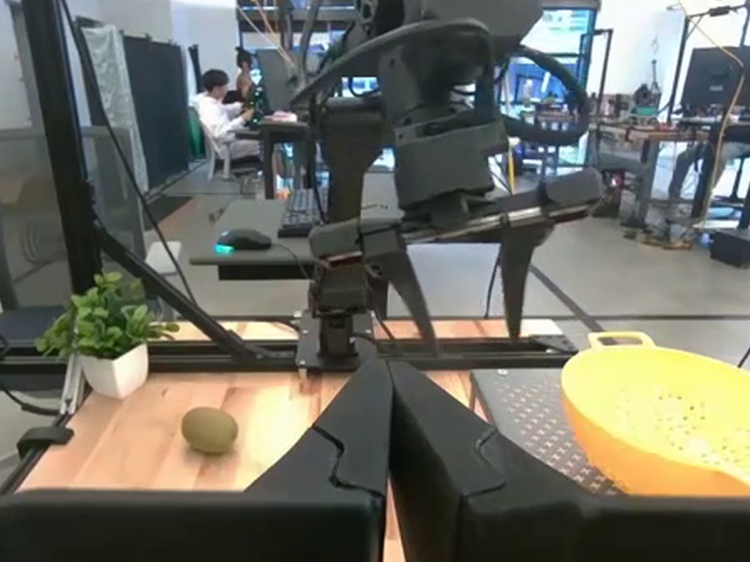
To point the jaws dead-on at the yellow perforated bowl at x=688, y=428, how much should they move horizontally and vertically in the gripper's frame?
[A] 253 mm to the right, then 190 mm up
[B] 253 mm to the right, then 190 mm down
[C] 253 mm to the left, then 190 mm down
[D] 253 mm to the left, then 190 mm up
B
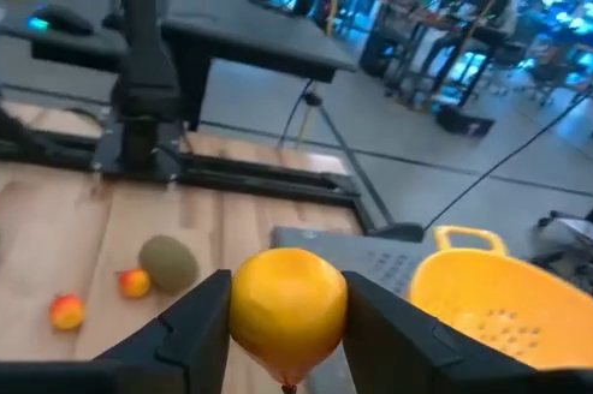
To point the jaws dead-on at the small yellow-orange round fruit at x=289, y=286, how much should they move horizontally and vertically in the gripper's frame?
3 mm to the left, then 7 mm up
